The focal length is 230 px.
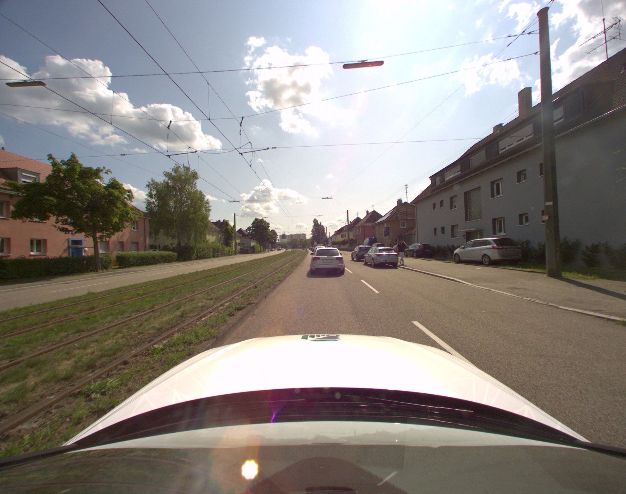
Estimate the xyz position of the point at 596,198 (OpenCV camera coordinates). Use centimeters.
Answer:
(1323, -221, 1110)

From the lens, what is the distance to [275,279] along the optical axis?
9727 millimetres

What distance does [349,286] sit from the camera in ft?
28.7

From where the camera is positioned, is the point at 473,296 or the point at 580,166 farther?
the point at 580,166

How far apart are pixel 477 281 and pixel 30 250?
32.2 meters

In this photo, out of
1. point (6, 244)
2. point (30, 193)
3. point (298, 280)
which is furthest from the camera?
point (6, 244)

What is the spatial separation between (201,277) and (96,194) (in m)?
13.9

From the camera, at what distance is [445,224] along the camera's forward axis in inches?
937

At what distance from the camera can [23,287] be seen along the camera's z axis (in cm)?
1292

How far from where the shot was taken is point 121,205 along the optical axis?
2105 cm

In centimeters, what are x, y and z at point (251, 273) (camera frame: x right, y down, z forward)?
(-365, 156, 1301)

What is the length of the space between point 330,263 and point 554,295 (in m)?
7.90

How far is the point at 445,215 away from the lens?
2374cm

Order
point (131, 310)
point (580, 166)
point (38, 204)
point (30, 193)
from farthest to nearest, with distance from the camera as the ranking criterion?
point (30, 193) > point (38, 204) > point (580, 166) > point (131, 310)

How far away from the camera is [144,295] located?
7818 mm

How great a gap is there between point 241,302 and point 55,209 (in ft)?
65.7

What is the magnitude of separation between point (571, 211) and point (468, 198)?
864 cm

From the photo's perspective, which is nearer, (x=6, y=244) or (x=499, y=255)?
(x=499, y=255)

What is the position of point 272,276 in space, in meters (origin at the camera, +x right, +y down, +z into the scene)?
(-2.23, 1.50, 11.51)

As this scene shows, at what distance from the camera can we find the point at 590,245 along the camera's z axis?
11.3 m

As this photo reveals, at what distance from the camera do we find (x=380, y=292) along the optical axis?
24.9ft

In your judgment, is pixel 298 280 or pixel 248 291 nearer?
pixel 248 291

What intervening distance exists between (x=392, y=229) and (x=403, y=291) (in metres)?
34.4
